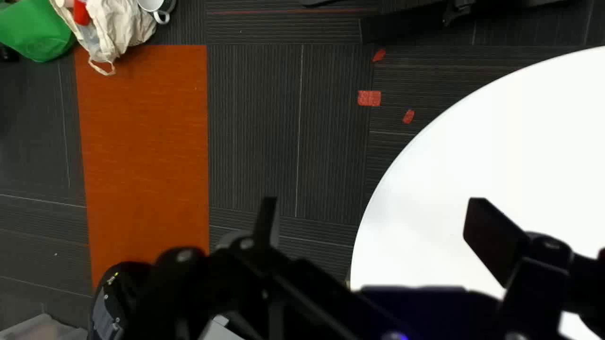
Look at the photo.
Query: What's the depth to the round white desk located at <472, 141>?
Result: About 41 centimeters.
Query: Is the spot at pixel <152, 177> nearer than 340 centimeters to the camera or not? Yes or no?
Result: Yes
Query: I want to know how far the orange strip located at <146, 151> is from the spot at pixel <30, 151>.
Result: I'd say 66 centimeters.
